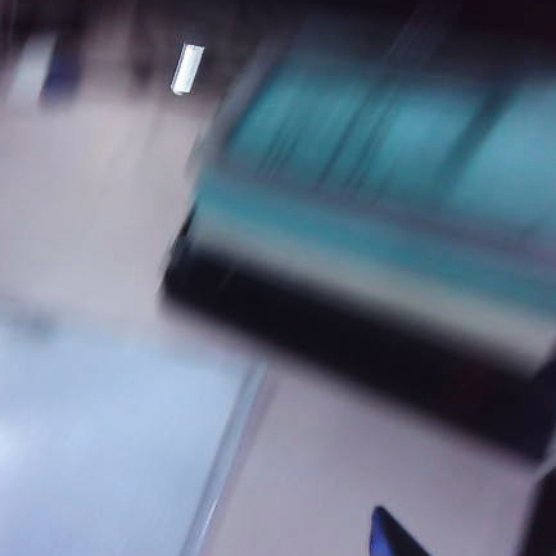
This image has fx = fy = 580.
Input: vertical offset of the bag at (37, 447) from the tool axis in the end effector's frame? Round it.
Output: down by 9 inches
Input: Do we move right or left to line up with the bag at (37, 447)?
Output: left
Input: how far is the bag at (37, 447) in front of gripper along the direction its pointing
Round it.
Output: 9 inches
